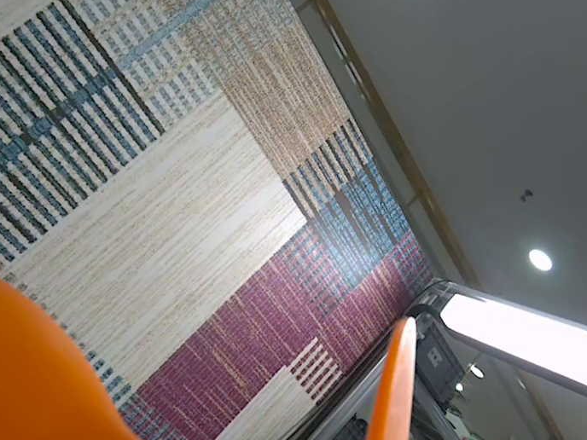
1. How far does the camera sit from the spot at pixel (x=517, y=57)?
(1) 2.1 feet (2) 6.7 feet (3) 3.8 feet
2
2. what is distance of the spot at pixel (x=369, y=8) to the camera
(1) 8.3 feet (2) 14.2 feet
1
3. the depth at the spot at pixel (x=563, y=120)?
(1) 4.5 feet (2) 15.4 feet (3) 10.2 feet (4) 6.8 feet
4
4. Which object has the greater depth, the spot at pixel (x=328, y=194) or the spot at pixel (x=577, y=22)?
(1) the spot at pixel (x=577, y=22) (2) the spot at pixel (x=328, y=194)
1
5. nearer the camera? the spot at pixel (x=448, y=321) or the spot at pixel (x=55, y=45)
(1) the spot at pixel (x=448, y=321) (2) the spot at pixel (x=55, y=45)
2
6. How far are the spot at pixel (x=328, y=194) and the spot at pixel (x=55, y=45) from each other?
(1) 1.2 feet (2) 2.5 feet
1
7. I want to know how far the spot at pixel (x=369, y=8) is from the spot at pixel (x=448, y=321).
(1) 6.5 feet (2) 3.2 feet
1
